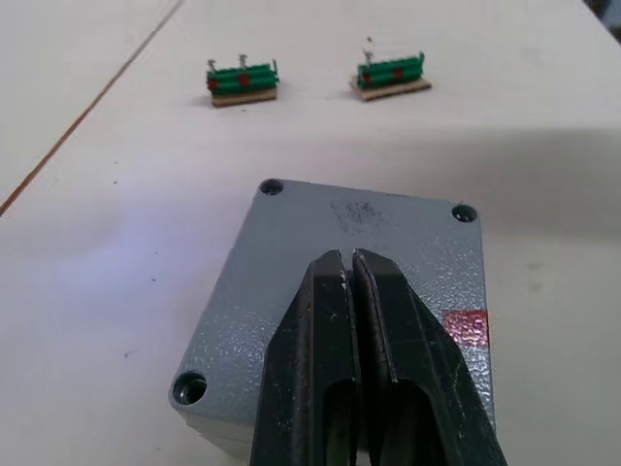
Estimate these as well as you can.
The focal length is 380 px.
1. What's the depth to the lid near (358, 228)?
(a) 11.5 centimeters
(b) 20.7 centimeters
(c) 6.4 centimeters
a
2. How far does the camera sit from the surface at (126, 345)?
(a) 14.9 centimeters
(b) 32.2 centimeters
a
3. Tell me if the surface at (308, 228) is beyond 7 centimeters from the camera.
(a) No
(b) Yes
b
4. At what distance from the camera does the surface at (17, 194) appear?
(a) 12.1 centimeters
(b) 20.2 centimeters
b
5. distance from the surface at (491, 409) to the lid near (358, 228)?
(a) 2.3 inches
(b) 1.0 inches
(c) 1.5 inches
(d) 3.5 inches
a
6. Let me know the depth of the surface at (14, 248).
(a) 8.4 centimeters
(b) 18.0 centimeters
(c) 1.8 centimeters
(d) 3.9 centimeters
b
